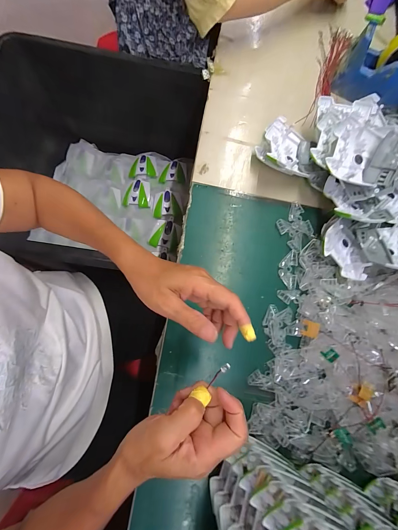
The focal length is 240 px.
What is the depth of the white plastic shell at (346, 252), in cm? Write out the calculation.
Opposite edges: (332, 217), (363, 280)
Physical size ≈ 11.7 cm
Apparent size = √((363 - 332)² + (280 - 217)²) = 70 px
Depth = focal length × physical size / apparent size = 240 × 11.7 / 70 = 40.1 cm
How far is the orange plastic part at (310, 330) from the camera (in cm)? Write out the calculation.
Opposite edges: (310, 320), (310, 338)
Physical size ≈ 2.9 cm
Apparent size = 338 - 320 = 18 px
Depth = focal length × physical size / apparent size = 240 × 2.9 / 18 = 38.7 cm
